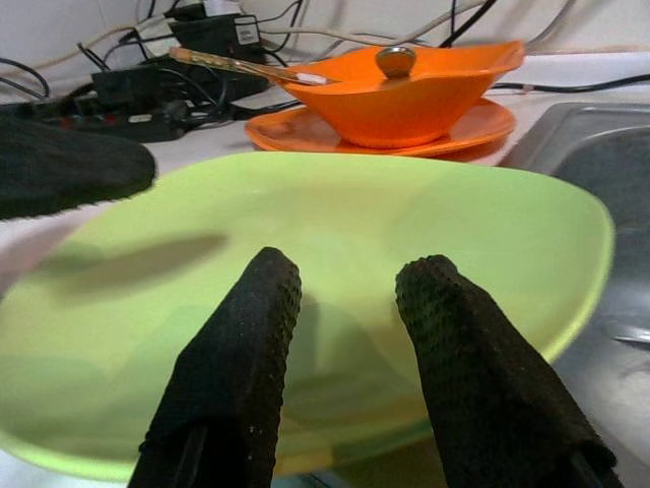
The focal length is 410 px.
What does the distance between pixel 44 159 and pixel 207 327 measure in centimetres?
8.0

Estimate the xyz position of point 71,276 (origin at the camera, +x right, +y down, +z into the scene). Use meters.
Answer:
(-0.106, 0.016, 0.169)

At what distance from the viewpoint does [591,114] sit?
356mm

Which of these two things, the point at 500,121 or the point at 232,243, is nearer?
the point at 232,243

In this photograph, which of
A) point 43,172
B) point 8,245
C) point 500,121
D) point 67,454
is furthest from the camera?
point 500,121

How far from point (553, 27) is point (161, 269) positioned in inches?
18.30

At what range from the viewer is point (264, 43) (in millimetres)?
636

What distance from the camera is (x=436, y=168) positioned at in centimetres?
20.9

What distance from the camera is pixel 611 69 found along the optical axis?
0.410 meters

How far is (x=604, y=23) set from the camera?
0.408 meters

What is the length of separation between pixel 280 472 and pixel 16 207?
0.092 meters

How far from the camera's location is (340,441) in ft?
0.251

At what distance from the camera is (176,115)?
0.453m

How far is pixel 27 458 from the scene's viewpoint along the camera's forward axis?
0.271ft

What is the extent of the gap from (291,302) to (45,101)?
53.5 centimetres

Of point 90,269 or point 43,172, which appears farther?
point 90,269

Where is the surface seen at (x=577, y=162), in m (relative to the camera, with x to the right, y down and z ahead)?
(0.190, -0.056, 0.303)

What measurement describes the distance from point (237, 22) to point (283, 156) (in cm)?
43.0

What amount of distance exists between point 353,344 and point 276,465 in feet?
0.147

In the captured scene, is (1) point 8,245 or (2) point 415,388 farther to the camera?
(1) point 8,245

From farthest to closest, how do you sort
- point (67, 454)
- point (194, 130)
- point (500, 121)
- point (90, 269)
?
point (194, 130) > point (500, 121) > point (90, 269) > point (67, 454)

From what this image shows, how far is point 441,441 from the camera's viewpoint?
7.4 cm

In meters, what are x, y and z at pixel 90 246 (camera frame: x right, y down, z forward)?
(-0.109, 0.004, 0.189)
